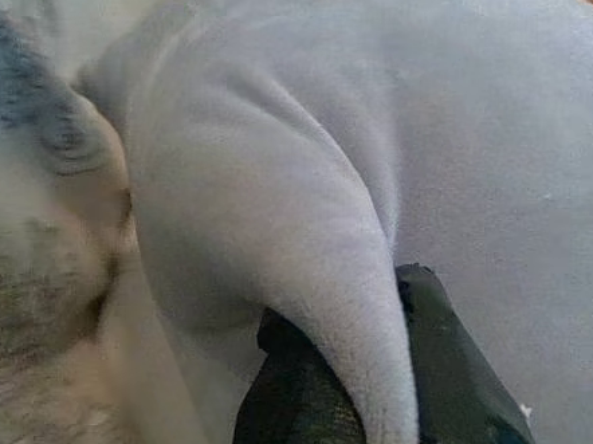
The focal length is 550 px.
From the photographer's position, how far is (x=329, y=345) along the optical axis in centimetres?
6.4

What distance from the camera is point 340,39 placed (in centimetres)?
13.5

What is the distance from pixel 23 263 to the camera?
0.302 meters

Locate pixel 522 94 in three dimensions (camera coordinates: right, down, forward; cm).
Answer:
(5.3, -3.0, 12.9)

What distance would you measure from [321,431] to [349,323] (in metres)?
0.013

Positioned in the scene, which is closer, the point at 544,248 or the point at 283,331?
the point at 283,331

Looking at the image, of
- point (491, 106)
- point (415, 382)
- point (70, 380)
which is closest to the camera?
point (415, 382)

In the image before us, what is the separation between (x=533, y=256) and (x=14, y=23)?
35.9cm

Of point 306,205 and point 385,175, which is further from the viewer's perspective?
point 385,175

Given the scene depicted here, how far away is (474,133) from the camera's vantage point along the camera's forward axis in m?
0.120

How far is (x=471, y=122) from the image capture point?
122 mm

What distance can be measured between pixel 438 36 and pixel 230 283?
0.090 meters

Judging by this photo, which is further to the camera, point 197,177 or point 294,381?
point 197,177

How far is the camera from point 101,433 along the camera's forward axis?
30.0 centimetres

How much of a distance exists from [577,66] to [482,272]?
0.070 m

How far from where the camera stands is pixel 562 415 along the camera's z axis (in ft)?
0.280

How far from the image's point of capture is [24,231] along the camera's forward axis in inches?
12.22

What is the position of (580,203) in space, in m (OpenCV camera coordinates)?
(0.059, -0.004, 0.112)

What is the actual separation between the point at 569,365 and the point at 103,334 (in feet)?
1.167

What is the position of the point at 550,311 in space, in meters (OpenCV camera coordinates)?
(0.046, 0.016, 0.097)

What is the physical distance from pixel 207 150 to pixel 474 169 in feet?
0.180

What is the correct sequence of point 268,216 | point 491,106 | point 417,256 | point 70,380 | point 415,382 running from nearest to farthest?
1. point 415,382
2. point 268,216
3. point 417,256
4. point 491,106
5. point 70,380

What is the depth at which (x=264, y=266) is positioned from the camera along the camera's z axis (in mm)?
75
